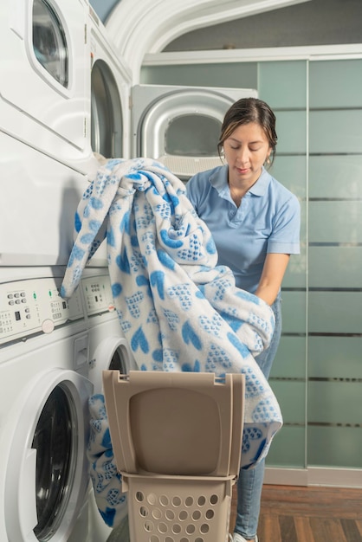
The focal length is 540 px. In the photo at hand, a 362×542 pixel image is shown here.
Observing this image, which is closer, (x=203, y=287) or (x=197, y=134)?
(x=203, y=287)

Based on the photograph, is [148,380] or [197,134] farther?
[197,134]

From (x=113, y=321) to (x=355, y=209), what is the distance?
1.39m

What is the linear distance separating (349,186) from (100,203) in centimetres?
156

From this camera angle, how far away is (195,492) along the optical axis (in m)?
1.08

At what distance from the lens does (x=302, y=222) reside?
2.44 meters

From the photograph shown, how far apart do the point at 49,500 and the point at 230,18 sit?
240 cm

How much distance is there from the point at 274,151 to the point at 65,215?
2.05 ft

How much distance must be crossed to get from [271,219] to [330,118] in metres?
1.20

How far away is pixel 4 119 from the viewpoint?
3.21ft

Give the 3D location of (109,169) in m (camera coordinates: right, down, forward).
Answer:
(-0.17, -0.24, 1.26)

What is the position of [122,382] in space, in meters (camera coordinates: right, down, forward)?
(-0.11, 0.21, 1.01)

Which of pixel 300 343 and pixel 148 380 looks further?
pixel 300 343

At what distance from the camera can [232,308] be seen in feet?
3.88

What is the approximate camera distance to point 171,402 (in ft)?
3.42

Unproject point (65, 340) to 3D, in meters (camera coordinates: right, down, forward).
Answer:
(-0.25, 0.15, 1.18)

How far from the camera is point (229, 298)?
46.8 inches

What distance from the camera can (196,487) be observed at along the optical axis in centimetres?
108

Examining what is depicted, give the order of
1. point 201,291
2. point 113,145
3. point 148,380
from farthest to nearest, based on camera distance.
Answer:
point 113,145
point 201,291
point 148,380

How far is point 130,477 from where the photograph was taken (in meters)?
1.09

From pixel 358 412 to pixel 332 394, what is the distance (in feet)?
0.46

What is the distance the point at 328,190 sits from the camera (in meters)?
2.45

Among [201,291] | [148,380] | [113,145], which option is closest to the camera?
[148,380]
